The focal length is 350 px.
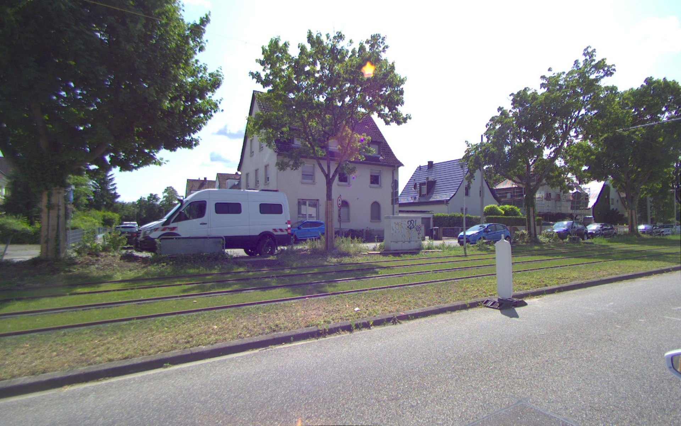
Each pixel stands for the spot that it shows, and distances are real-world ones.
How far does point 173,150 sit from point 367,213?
20.3 metres

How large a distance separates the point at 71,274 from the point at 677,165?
52.7 m

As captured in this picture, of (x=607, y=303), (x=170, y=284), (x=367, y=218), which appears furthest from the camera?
(x=367, y=218)

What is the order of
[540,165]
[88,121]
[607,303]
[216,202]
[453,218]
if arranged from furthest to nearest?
[453,218] → [540,165] → [216,202] → [88,121] → [607,303]

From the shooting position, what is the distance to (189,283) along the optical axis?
31.5 ft

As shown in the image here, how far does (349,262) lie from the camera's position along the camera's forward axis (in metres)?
13.8

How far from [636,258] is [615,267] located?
3.55 metres

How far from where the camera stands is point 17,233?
22.1 metres

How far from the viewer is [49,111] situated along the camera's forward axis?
1068 centimetres

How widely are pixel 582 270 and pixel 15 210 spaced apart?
35.1 m

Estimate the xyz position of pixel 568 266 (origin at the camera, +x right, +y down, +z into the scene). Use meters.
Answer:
(7.49, 1.63, 11.58)

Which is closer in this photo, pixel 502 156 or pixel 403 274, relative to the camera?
pixel 403 274

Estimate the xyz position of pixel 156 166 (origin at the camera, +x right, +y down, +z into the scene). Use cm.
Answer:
(-716, -182, 1342)

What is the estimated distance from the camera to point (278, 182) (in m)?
26.9

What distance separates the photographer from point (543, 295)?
7522 mm

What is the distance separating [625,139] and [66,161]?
41.2 meters

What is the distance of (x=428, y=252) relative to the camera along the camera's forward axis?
1698 cm

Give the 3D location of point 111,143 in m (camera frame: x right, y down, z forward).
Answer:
(-7.68, -2.29, 11.56)

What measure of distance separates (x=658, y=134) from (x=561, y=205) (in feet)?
74.1

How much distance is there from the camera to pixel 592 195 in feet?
190

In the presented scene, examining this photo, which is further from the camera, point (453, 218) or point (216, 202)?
point (453, 218)

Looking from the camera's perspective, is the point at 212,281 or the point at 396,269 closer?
the point at 212,281

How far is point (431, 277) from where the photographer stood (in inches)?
388
